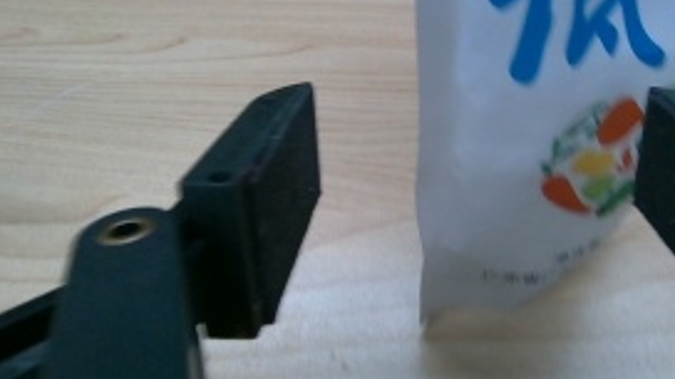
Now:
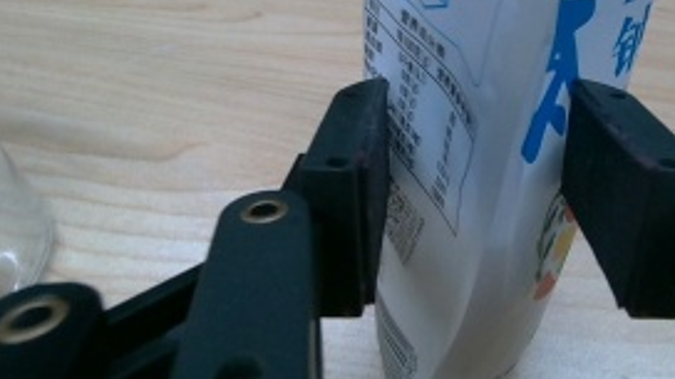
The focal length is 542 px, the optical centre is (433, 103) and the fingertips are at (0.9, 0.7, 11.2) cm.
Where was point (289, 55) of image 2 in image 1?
[217, 84]
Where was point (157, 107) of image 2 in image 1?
[70, 159]
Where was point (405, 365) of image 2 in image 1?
out of view
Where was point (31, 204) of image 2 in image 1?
out of view
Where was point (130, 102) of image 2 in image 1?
[38, 156]
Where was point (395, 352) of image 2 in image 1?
out of view
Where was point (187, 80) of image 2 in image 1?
[104, 123]
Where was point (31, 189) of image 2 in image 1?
out of view
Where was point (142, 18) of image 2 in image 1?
[50, 56]
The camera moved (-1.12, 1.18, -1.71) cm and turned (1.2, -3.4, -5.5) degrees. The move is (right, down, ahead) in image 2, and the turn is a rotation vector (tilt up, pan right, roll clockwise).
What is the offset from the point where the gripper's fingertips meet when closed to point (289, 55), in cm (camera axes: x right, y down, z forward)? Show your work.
Match in image 1: (217, 84)
Lens distortion: small
With the camera's turn undone = (217, 84) rotated by (-1.2, 3.4, 5.5) degrees = (256, 77)
Parallax in x = 256 - 289 = -33 px
Pixels from centre = 256 - 433 = -177 px
Depth = (focal length · move right - pixels from centre · move ahead) / parallax = (542 · (-1.12) - (-177) · (-1.71)) / (-33) = (-607.04 - 302.67) / (-33) = -909.71 / (-33) = 27.6 cm
Right of the camera = (x - centre x) · depth / focal length = (289 - 433) · 27.6 / 542 = -7.3 cm
Down from the camera = (y - centre y) · depth / focal length = (55 - 103) · 27.6 / 542 = -2.4 cm
From the fingertips = (right, down, depth) - fingertips = (-7.3, -2.4, 27.6) - (0.9, 0.7, 11.2) = (-8.2, -3.1, 16.4) cm
Between the fingers? no
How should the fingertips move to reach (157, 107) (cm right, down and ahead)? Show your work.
Match in image 1: (70, 159)
Lens distortion: small
With the camera's turn undone = (70, 159) rotated by (-1.2, 3.4, 5.5) degrees = (110, 136)
Parallax in x = 110 - 157 = -47 px
Pixels from centre = 110 - 433 = -323 px
Depth = (focal length · move right - pixels from centre · move ahead) / parallax = (542 · (-1.12) - (-323) · (-1.71)) / (-47) = (-607.04 - 552.33) / (-47) = -1159.37 / (-47) = 24.7 cm
Right of the camera = (x - centre x) · depth / focal length = (157 - 433) · 24.7 / 542 = -12.6 cm
Down from the camera = (y - centre y) · depth / focal length = (107 - 103) · 24.7 / 542 = 0.2 cm
From the fingertips = (right, down, depth) - fingertips = (-12.6, 0.2, 24.7) - (0.9, 0.7, 11.2) = (-13.5, -0.5, 13.5) cm
Between the fingers? no
